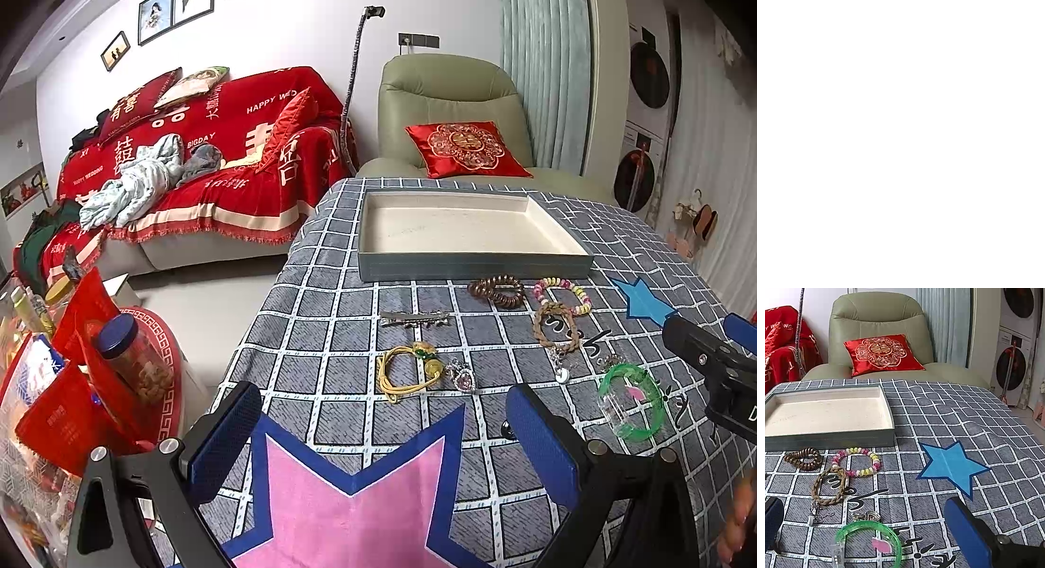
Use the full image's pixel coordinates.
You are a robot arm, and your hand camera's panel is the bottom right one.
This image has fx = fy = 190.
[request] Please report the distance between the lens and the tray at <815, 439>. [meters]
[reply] Somewhere near 0.280 meters.
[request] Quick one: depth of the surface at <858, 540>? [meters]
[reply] The surface at <858, 540> sits about 0.176 meters away.
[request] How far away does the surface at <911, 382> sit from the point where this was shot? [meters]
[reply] 0.597 meters from the camera.
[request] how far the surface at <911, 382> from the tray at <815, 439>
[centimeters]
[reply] Close to 39.1 centimeters.
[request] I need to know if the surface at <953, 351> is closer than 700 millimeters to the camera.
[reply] Nope.
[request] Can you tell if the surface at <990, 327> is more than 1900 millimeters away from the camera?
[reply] Nope.
